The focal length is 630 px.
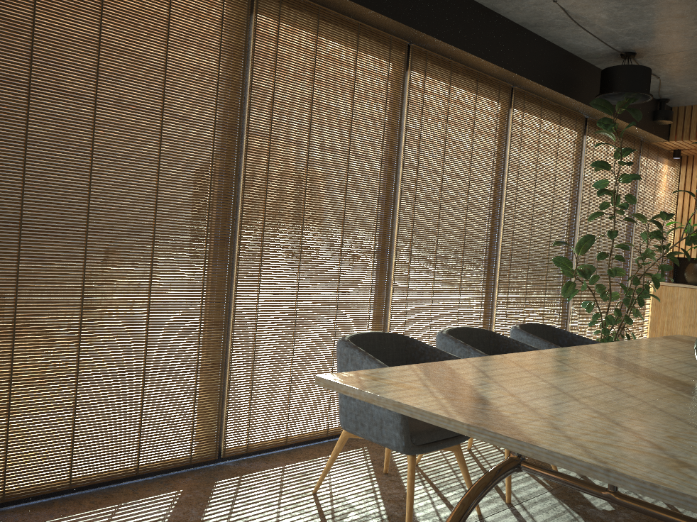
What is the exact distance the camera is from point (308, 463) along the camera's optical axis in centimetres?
415

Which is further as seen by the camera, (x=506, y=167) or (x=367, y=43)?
(x=506, y=167)

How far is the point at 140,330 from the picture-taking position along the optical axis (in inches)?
141

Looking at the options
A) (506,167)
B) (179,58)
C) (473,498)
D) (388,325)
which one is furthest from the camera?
(506,167)

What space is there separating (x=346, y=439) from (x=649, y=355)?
1.91 m

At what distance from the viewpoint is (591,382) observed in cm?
282

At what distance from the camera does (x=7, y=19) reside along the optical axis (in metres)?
3.02

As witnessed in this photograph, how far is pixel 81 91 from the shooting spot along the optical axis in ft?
10.7

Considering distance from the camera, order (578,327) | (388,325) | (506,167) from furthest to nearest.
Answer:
(578,327) > (506,167) > (388,325)

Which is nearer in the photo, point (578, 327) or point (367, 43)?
point (367, 43)

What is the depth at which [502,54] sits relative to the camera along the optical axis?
536 centimetres

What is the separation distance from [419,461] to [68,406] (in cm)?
225

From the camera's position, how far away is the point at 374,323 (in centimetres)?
488

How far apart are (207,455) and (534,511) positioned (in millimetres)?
1998

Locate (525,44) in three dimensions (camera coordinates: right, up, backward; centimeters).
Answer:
(157, 193, -559)

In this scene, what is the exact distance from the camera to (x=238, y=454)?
4139mm

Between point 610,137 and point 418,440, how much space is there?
5.05 meters

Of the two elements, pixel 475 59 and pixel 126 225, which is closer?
pixel 126 225

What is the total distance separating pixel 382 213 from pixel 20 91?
261 cm

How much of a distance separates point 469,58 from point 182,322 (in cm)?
318

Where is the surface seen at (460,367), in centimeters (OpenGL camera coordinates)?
(53, -50, -295)

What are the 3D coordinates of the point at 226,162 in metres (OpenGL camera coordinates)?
(-0.75, 0.61, -3.89)

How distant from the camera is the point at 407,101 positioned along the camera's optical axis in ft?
16.3
